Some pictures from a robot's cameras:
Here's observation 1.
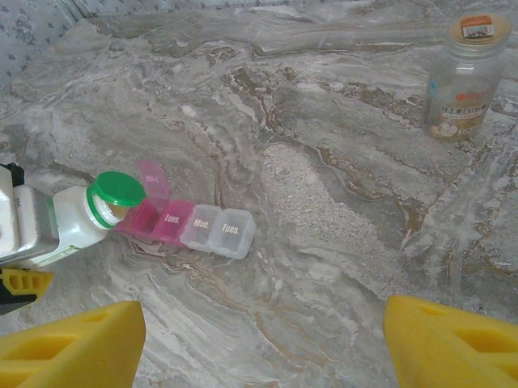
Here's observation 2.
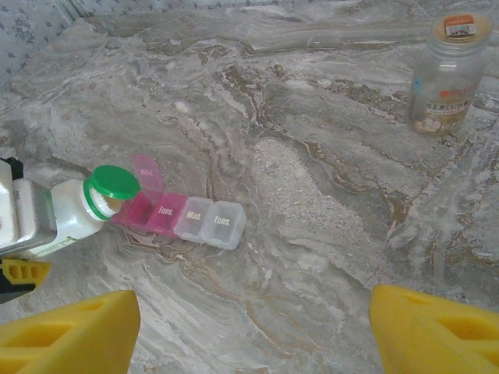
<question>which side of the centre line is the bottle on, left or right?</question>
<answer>right</answer>
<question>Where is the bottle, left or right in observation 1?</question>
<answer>right</answer>
